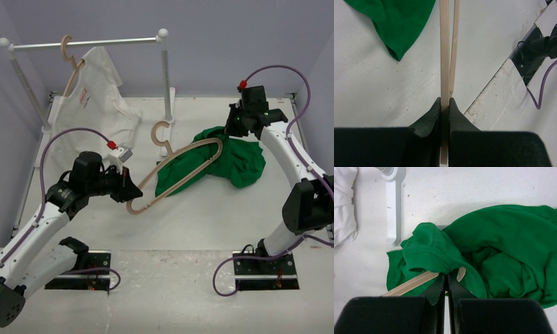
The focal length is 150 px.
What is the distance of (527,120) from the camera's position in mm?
481

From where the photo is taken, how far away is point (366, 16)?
27.6cm

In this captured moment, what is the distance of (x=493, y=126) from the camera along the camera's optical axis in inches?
16.01

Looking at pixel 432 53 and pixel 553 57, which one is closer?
pixel 432 53

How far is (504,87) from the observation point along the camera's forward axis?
17.03 inches

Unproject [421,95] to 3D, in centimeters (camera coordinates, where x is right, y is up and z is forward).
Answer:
(-5.0, -2.5, 31.9)

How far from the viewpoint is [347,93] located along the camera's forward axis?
0.848 feet

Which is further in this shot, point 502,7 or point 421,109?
point 502,7

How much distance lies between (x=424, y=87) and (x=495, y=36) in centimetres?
26.4

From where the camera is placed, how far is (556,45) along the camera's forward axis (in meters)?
0.38

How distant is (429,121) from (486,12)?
16.50 inches

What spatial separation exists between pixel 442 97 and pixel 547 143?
0.59 metres

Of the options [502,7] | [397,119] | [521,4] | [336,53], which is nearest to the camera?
[336,53]

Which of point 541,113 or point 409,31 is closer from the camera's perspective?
point 409,31

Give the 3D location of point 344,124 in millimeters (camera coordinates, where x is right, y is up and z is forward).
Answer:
(-165, -67, 255)

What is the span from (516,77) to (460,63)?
0.677 ft

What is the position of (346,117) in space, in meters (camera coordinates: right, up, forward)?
(-0.163, -0.056, 0.256)

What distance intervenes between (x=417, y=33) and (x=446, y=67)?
21.8cm

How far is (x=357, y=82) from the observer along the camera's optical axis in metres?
0.27

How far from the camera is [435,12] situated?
1.121 ft

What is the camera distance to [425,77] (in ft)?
1.06

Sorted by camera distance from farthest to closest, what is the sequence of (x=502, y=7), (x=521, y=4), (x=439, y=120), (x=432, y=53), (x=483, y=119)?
(x=521, y=4) > (x=502, y=7) > (x=483, y=119) > (x=432, y=53) > (x=439, y=120)

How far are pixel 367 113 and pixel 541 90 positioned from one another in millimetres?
534
